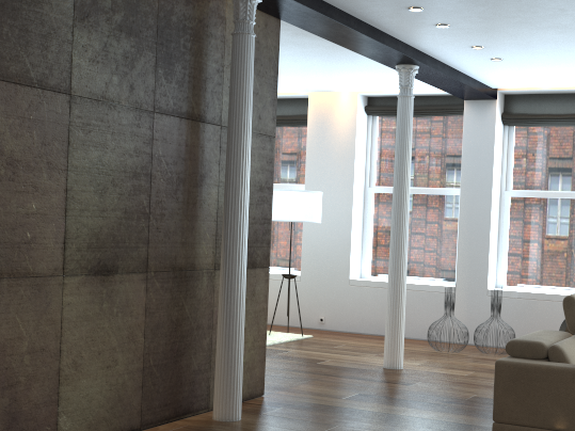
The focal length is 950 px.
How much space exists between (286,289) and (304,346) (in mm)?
1953

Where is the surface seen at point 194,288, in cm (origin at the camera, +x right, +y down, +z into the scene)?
(-63, 50, 645)

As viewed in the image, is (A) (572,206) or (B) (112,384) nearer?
(B) (112,384)

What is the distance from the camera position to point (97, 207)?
18.2 ft

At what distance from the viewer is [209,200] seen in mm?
6568

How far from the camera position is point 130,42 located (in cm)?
577

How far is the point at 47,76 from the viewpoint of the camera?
517 centimetres

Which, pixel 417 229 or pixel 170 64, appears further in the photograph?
pixel 417 229

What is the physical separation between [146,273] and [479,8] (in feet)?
10.3

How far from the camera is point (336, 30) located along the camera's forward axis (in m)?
7.55

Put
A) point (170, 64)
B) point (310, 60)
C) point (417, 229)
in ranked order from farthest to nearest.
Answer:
point (417, 229) > point (310, 60) > point (170, 64)

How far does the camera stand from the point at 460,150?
455 inches

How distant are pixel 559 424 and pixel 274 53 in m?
3.51

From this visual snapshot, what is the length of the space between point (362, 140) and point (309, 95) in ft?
2.94

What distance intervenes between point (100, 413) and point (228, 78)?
8.19ft

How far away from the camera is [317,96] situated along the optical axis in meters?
12.1

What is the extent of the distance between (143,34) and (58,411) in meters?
2.30

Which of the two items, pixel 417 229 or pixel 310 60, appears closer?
pixel 310 60

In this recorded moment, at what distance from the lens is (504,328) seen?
1085 cm

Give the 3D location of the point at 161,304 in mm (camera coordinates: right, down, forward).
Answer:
(-807, 574, 6127)

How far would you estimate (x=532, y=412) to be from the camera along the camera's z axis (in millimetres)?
5468

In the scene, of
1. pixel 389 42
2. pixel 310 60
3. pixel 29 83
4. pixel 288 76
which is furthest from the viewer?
pixel 288 76

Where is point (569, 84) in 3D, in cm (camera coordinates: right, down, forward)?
(308, -143, 1024)
